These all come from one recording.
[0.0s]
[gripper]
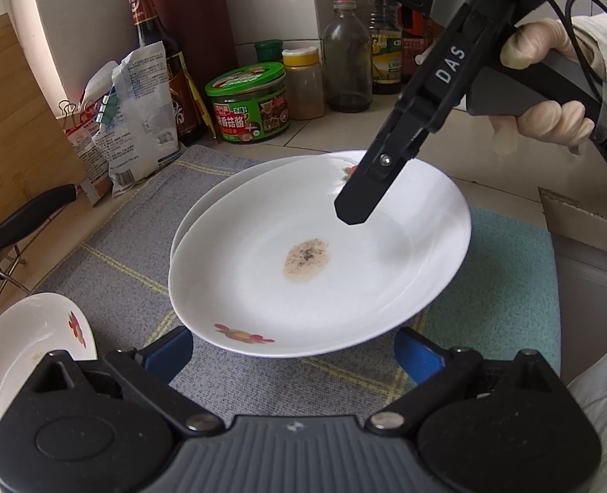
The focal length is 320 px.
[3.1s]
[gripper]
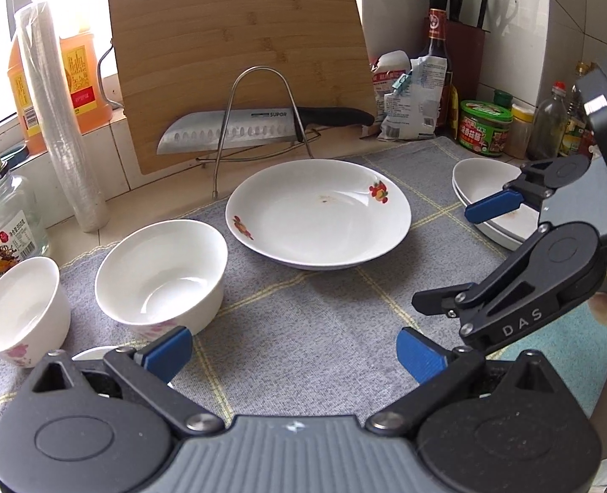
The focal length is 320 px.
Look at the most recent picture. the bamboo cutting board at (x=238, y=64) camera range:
0.33 m
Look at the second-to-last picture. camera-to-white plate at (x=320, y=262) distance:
0.19 m
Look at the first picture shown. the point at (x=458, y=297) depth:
0.19 m
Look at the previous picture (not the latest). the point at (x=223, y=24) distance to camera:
0.36 m
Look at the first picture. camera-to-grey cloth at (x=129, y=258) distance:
0.25 m
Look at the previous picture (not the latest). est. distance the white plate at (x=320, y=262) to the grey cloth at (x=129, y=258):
0.17 m
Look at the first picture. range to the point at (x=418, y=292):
0.15 m
